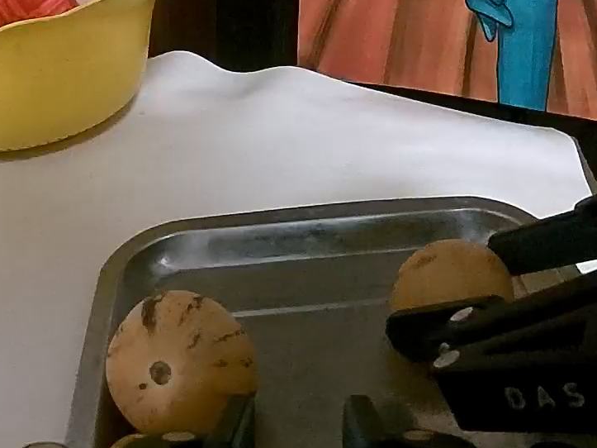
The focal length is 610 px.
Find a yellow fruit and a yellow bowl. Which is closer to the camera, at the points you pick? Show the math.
Yellow fruit: at (176, 360), depth ≈ 18.2 cm
Yellow bowl: at (25, 84), depth ≈ 31.0 cm
Compare the depths: 18.2 < 31.0
Closer: yellow fruit
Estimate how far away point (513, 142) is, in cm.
40.9
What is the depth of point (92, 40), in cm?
31.5
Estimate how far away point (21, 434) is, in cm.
20.0
